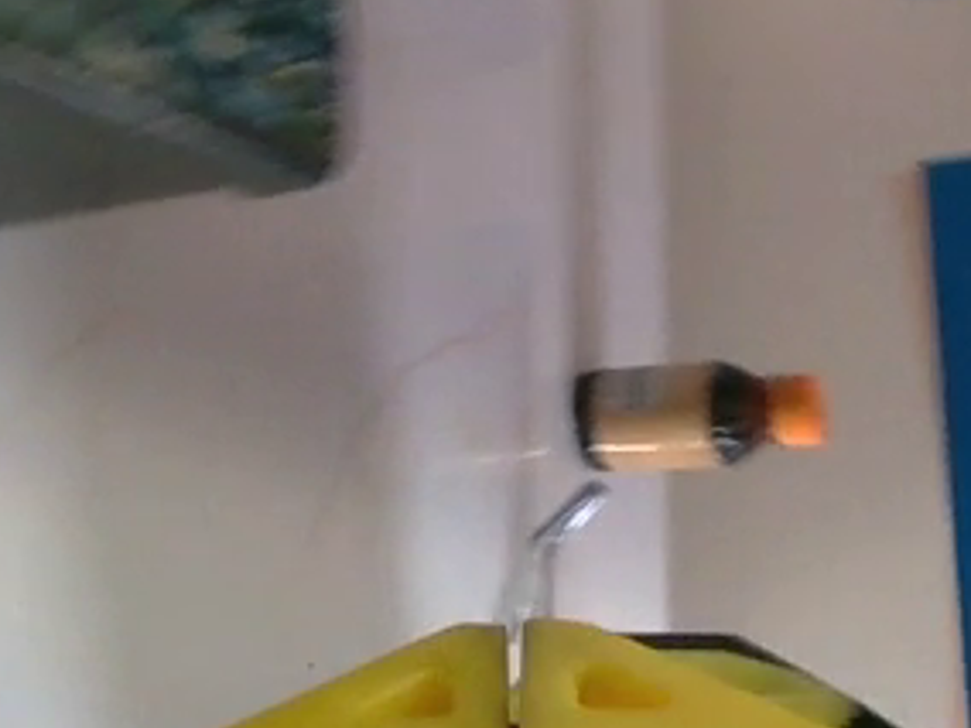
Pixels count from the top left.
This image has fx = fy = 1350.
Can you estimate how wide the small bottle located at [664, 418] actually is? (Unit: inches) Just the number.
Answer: 1.7
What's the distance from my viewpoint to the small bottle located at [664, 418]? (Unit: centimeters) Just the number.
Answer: 55.3
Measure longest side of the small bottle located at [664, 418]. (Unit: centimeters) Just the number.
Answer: 10.3
